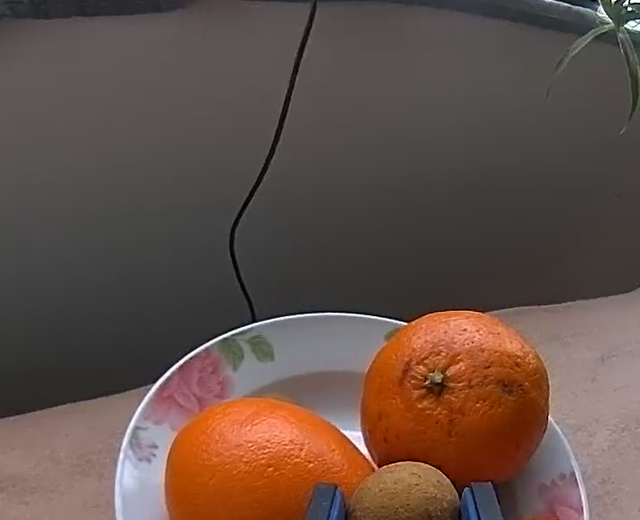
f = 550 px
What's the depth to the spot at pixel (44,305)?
~35.1 cm
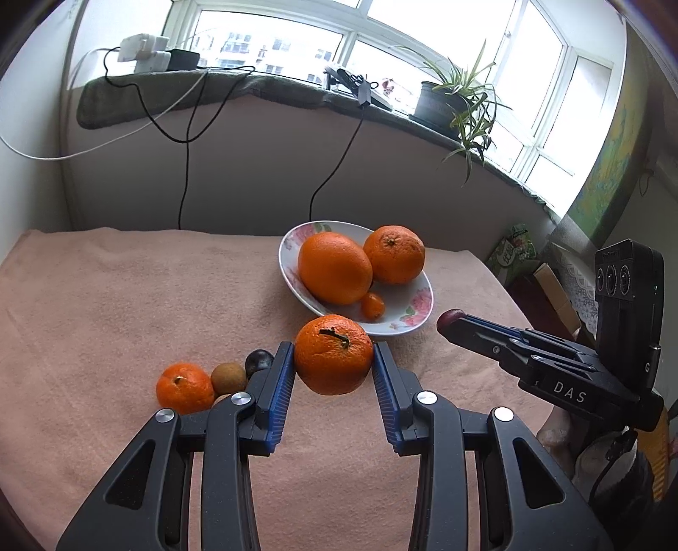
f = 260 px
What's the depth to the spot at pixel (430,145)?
~45.2 cm
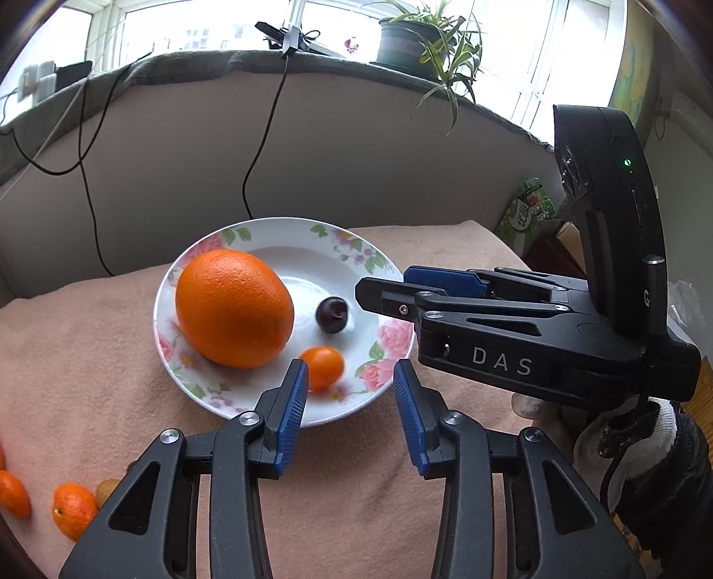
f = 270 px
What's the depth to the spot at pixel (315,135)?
~32.6 cm
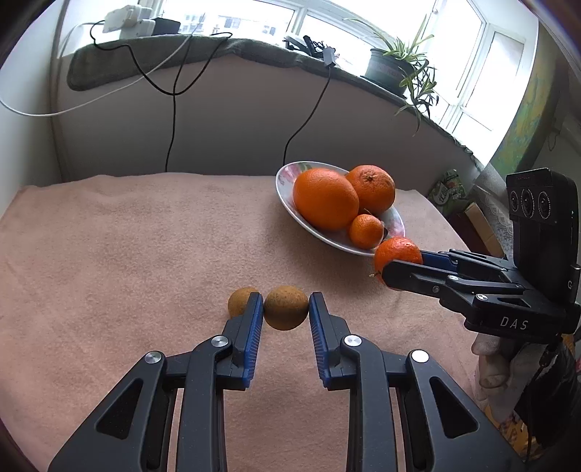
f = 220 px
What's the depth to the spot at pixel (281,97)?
~35.3 cm
